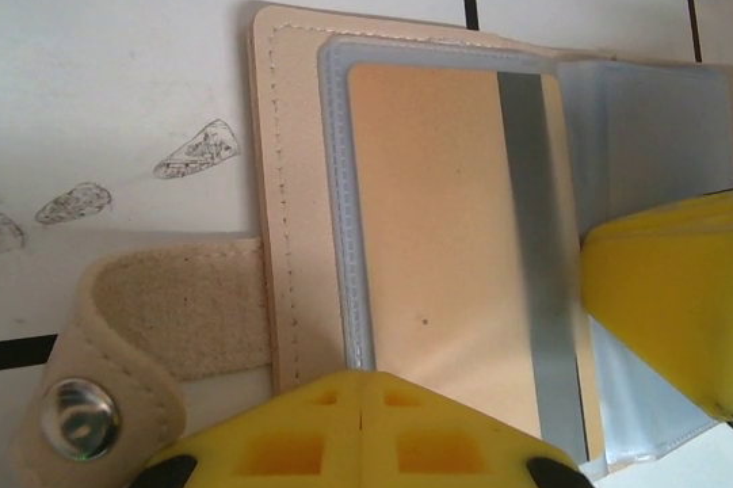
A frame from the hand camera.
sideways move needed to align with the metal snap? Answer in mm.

For the metal snap: 32 millimetres left.

